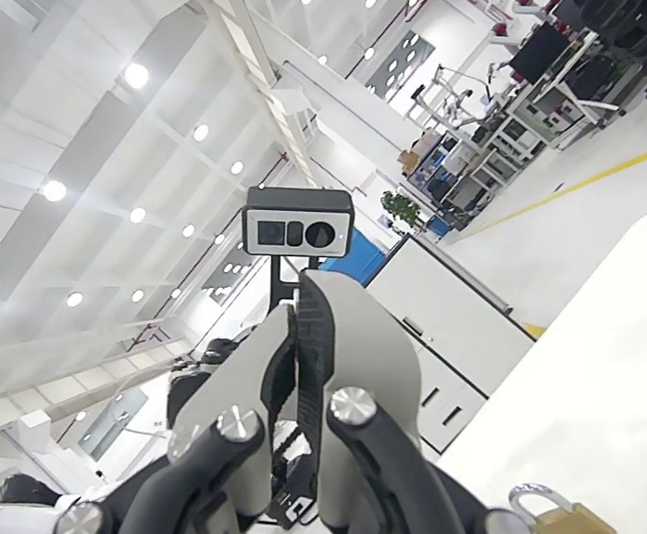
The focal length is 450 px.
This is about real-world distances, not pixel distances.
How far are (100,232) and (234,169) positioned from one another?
221.5 cm

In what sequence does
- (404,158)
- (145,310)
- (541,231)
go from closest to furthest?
(541,231) → (404,158) → (145,310)

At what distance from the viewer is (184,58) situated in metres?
4.315

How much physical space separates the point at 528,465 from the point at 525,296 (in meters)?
3.034

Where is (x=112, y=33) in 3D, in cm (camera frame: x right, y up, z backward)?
(-160.0, 181.2, -333.6)

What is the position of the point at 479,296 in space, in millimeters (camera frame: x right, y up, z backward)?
(826, -158, -2385)

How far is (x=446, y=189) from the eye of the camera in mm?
6481

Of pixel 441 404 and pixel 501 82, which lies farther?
pixel 501 82

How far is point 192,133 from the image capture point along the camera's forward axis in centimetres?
511.4

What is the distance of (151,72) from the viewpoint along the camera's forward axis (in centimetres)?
420.7

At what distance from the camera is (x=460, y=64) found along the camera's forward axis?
21.831 ft

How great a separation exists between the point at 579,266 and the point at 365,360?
10.148 feet

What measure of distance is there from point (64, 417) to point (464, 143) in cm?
670.6

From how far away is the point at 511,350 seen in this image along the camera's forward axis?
2.332 meters

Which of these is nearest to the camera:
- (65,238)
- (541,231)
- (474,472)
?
(474,472)

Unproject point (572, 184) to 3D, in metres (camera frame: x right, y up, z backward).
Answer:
(2.241, 0.728, -4.192)

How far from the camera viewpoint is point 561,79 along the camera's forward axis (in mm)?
4773

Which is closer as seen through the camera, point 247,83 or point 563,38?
point 563,38

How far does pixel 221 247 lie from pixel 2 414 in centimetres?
372.3

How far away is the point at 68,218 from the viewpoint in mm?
4158

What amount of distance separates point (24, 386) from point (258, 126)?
4699mm

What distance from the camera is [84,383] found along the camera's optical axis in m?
5.867

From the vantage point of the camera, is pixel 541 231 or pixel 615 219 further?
pixel 541 231
